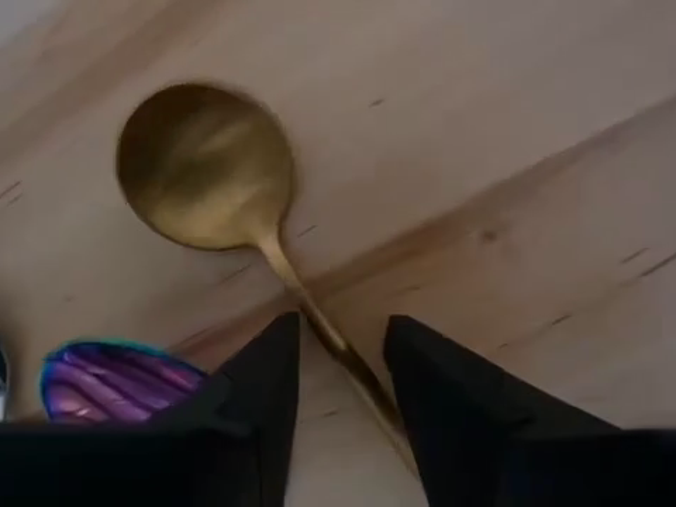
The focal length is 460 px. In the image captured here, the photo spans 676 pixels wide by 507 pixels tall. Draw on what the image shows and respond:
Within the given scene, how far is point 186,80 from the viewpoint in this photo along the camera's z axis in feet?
0.362

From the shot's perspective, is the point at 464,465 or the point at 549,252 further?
the point at 549,252

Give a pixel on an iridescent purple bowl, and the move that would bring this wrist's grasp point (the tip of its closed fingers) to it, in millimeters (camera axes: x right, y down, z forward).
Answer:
(117, 380), offset (-52, 8, -12)

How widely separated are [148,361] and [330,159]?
6.2 centimetres

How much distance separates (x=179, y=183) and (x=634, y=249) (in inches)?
4.12

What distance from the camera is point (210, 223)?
10.6 centimetres

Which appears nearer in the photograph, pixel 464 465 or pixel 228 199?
pixel 464 465

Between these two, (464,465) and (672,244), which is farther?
(672,244)

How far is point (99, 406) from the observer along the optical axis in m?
0.099

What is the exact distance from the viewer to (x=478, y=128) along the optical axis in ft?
0.349

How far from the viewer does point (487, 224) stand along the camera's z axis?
0.108m

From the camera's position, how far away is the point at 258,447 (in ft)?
0.180

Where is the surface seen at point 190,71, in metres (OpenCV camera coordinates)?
(-0.036, -0.045, 0.110)

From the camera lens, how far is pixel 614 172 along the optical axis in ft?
0.344

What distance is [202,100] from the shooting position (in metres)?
0.102

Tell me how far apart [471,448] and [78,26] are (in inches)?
5.07

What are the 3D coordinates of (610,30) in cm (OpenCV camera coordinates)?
(5.9, -4.9, 10.2)

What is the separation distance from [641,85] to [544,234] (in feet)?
0.123
